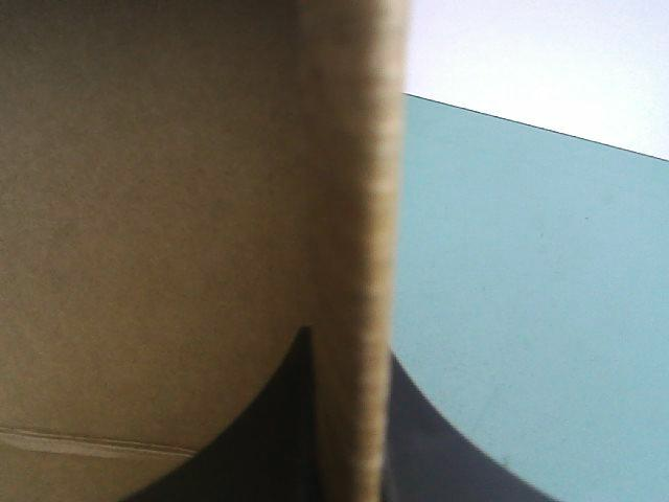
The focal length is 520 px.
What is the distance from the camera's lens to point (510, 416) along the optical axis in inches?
16.96

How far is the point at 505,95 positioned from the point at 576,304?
24.6cm

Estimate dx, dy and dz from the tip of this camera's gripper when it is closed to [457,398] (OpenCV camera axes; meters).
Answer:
(0.103, 0.113, 0.314)

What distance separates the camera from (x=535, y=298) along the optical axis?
1.594 ft

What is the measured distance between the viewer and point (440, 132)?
58.5 centimetres

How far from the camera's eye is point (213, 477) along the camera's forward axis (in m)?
0.063

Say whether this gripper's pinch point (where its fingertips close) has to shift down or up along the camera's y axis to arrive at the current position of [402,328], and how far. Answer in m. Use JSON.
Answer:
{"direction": "down", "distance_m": 0.060}

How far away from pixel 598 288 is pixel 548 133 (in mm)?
191

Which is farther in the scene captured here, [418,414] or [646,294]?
[646,294]

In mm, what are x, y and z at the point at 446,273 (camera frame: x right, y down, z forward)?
(109, 45, 495)

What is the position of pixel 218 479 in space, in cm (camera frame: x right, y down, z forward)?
(-1.4, 3.0, 6.3)

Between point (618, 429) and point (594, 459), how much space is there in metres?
0.035

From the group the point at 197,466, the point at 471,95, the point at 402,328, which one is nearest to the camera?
the point at 197,466

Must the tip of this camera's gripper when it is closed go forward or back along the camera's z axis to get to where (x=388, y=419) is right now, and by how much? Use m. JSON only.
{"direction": "back", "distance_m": 0.042}

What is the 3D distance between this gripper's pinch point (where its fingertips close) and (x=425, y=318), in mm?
362

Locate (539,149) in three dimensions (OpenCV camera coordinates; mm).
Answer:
(230, -87, 579)

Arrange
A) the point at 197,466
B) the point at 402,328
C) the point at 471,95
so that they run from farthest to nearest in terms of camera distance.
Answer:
1. the point at 471,95
2. the point at 402,328
3. the point at 197,466

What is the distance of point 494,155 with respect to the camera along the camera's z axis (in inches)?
22.50

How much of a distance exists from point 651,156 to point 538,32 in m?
0.193

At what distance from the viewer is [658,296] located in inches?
19.37

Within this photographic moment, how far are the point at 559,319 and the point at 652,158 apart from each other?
24.2 centimetres

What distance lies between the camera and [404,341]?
46.0cm

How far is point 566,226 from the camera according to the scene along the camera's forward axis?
0.528 m

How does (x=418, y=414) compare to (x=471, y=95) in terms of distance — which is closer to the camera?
(x=418, y=414)

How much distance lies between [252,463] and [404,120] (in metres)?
0.553

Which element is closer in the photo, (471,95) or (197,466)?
(197,466)

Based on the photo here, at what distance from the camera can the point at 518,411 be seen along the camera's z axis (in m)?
0.433
